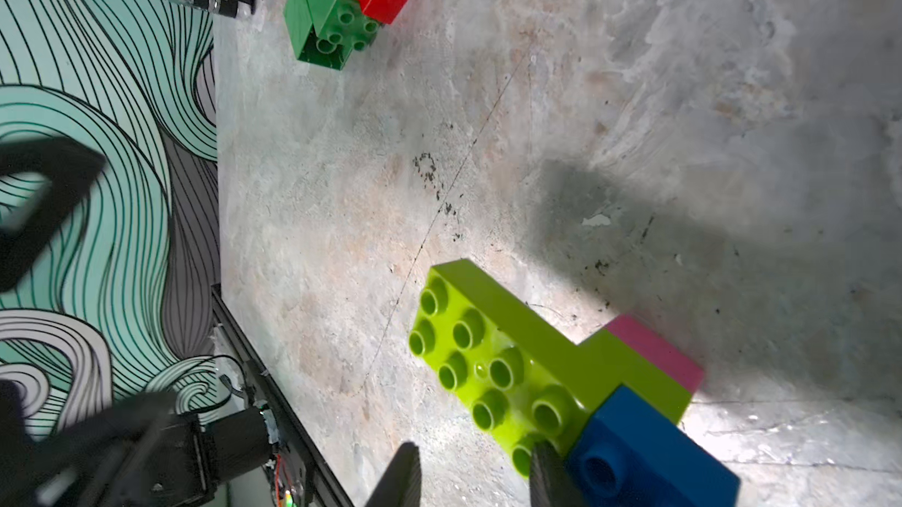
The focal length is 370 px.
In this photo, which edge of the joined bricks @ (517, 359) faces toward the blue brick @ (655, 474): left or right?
Right.
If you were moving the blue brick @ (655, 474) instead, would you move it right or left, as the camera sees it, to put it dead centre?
Left.
